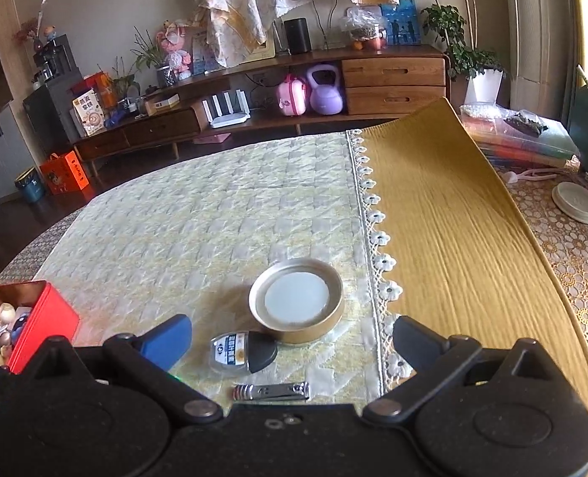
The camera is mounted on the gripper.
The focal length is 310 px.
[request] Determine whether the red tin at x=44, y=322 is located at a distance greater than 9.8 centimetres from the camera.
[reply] yes
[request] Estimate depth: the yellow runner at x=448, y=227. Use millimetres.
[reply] 301 millimetres
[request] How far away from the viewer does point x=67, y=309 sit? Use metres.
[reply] 0.280 metres
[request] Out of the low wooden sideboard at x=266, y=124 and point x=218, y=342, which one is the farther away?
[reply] the low wooden sideboard at x=266, y=124
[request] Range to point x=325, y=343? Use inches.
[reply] 9.1 inches
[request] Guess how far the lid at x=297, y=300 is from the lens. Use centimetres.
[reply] 24.3 centimetres
